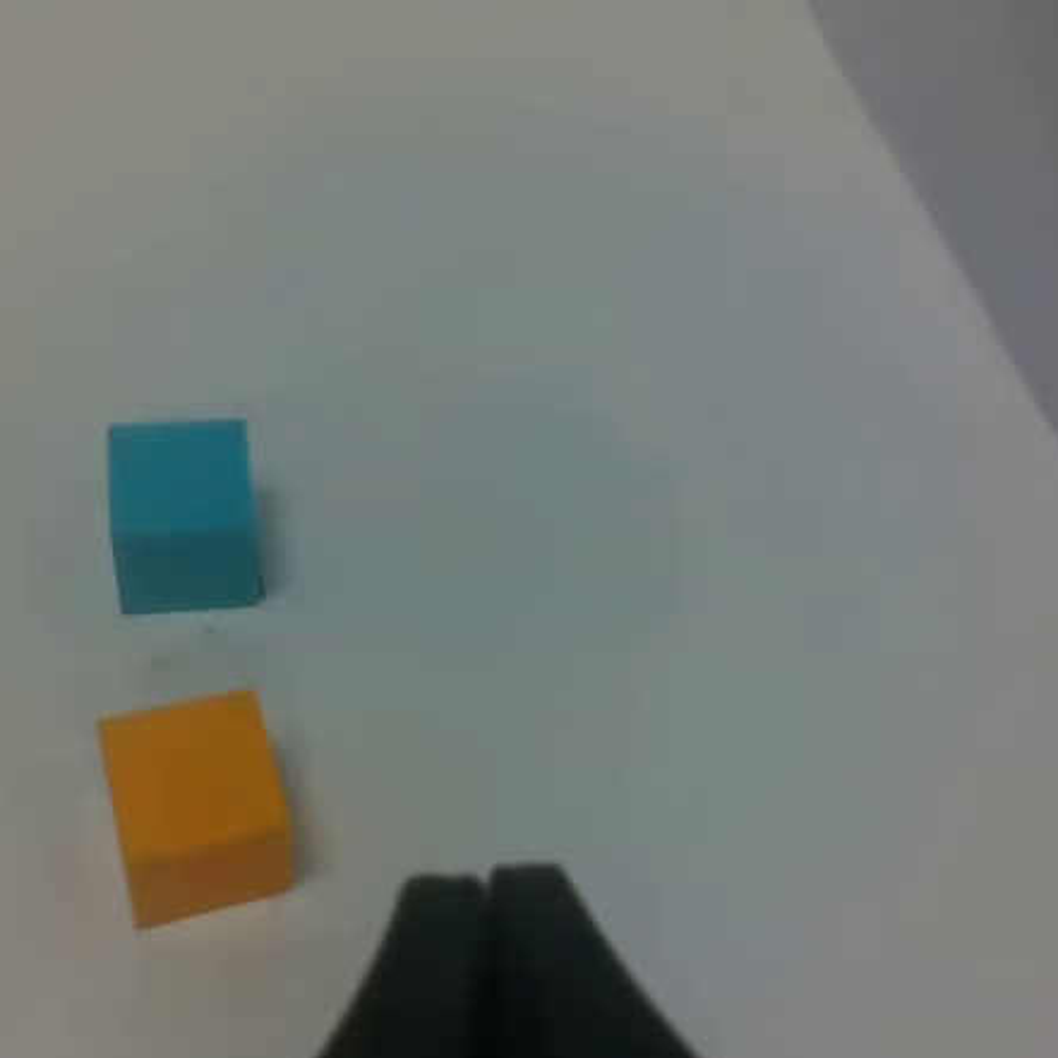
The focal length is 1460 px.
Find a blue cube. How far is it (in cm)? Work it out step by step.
Pixel: (183, 497)
Edges: (176, 423), (189, 608)
Size in the image = sqrt((189 - 176)**2 + (608 - 423)**2) = 185 px
Physical size ~ 5.5 cm
Distance = focal length * physical size / size in the image = 1460 * 5.5 / 185 = 43.4 cm
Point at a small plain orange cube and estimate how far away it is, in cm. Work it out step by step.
Pixel: (205, 826)
Edges: (179, 705), (220, 908)
Size in the image = sqrt((220 - 179)**2 + (908 - 705)**2) = 207 px
Physical size ~ 5.4 cm
Distance = focal length * physical size / size in the image = 1460 * 5.4 / 207 = 38.1 cm
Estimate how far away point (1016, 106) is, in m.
0.554
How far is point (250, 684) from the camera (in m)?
0.427
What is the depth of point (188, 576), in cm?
42.6
